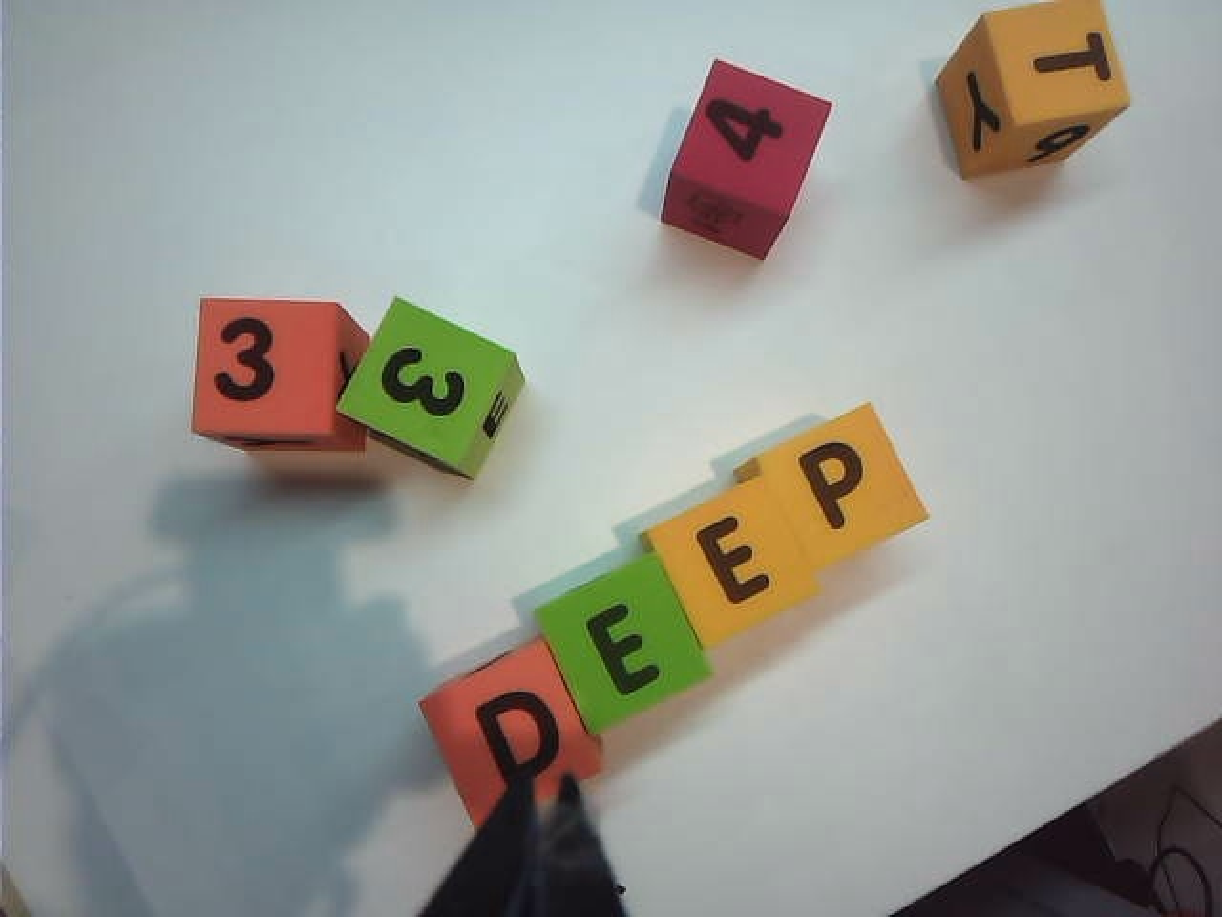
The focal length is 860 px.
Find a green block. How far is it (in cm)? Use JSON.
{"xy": [434, 386], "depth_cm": 32.6}
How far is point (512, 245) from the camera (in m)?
0.386
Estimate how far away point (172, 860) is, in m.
0.350
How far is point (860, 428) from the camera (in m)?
0.333
